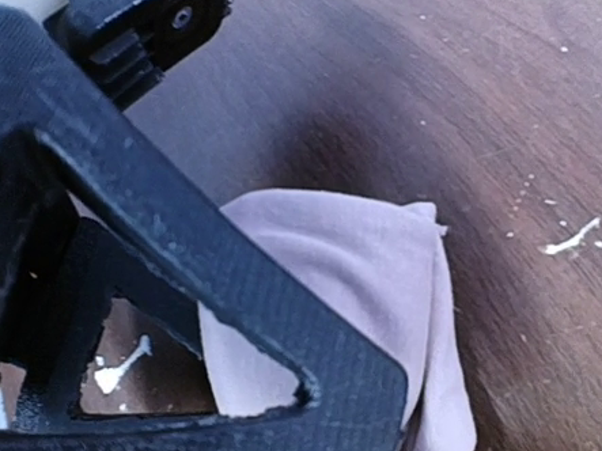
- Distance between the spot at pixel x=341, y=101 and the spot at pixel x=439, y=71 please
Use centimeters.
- 3.2 cm.
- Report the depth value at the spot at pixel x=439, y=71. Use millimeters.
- 129 mm.
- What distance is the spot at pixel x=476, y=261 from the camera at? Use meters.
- 0.107 m.
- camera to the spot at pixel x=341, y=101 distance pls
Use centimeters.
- 14.2 cm.
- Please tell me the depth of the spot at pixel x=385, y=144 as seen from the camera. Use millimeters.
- 130 mm.
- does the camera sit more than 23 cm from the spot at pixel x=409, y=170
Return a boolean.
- False
